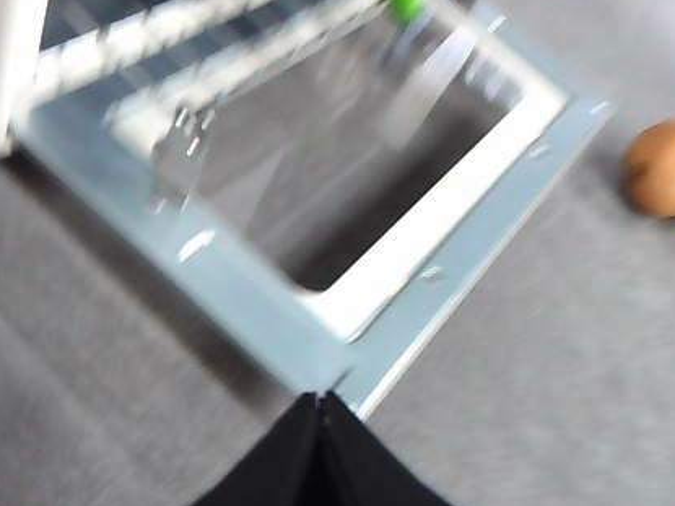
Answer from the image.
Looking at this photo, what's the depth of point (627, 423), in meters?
Roughly 0.373 meters from the viewpoint.

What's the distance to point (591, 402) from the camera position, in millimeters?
Roughly 370 millimeters.

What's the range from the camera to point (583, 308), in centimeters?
The camera is 40.6 centimeters from point (583, 308).

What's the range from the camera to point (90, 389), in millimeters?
I'd estimate 263 millimeters.

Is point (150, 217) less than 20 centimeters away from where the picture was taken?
No

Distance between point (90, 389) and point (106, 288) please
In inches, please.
It comes to 1.7 inches.

